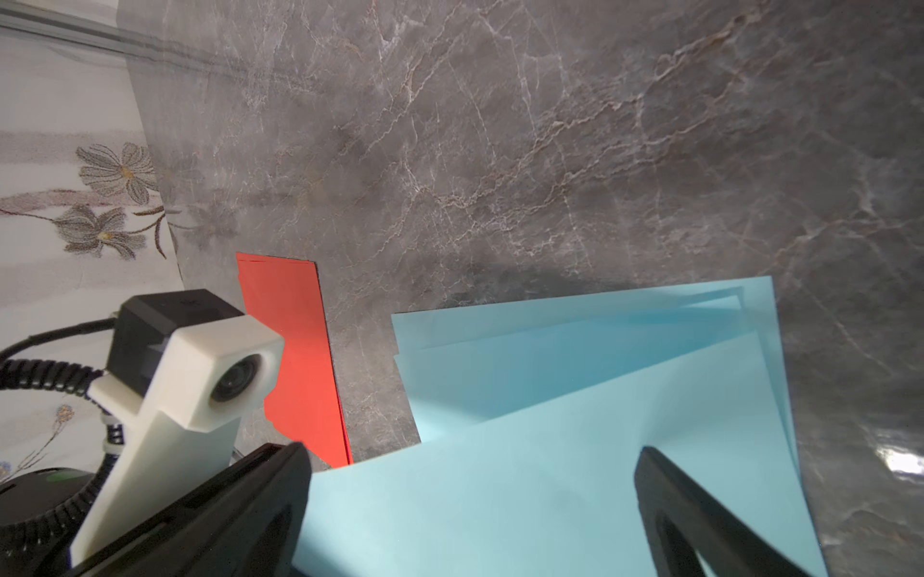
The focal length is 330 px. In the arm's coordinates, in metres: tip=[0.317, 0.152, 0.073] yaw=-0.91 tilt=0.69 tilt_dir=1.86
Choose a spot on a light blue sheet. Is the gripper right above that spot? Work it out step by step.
Light blue sheet: at (473, 381)
Where the gripper would land: (562, 371)
Error right in the image ~ -0.050 m
Error up in the image ~ -0.022 m
Image right, in the arm's axes = (cos(yaw), sin(yaw)) = (cos(-0.91), sin(-0.91)) = (0.614, -0.790)
Image up, in the arm's axes = (-sin(yaw), cos(yaw)) = (0.790, 0.614)
Move = error right * image right + error up * image up = -0.050 * (0.614, -0.790) + (-0.022) * (0.790, 0.614) = (-0.048, 0.026) m
Target = tip + move = (0.317, 0.152) + (-0.048, 0.026) = (0.269, 0.178) m
Length of the move = sqrt((-0.048)**2 + 0.026**2) = 0.055 m
Lined up (within 0.02 m)? 0.055 >= 0.02, so no
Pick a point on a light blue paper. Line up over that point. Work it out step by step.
Light blue paper: at (425, 329)
Where the gripper would land: (562, 371)
Error right in the image ~ -0.086 m
Error up in the image ~ -0.002 m
Image right, in the arm's axes = (cos(yaw), sin(yaw)) = (cos(-0.91), sin(-0.91)) = (0.614, -0.790)
Image up, in the arm's axes = (-sin(yaw), cos(yaw)) = (0.790, 0.614)
Move = error right * image right + error up * image up = -0.086 * (0.614, -0.790) + (-0.002) * (0.790, 0.614) = (-0.054, 0.067) m
Target = tip + move = (0.317, 0.152) + (-0.054, 0.067) = (0.263, 0.219) m
Length of the move = sqrt((-0.054)**2 + 0.067**2) = 0.086 m
Lined up before moving (within 0.02 m)? 0.086 >= 0.02, so no
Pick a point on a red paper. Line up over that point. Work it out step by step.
Red paper: at (280, 287)
Where the gripper would land: (562, 371)
Error right in the image ~ -0.292 m
Error up in the image ~ -0.010 m (measured in the arm's xy plane; from this camera angle, the point appears above the landing spot)
Image right, in the arm's axes = (cos(yaw), sin(yaw)) = (cos(-0.91), sin(-0.91)) = (0.614, -0.790)
Image up, in the arm's axes = (-sin(yaw), cos(yaw)) = (0.790, 0.614)
Move = error right * image right + error up * image up = -0.292 * (0.614, -0.790) + (-0.010) * (0.790, 0.614) = (-0.187, 0.225) m
Target = tip + move = (0.317, 0.152) + (-0.187, 0.225) = (0.130, 0.377) m
Length of the move = sqrt((-0.187)**2 + 0.225**2) = 0.293 m
Lined up before moving (within 0.02 m)? 0.293 >= 0.02, so no
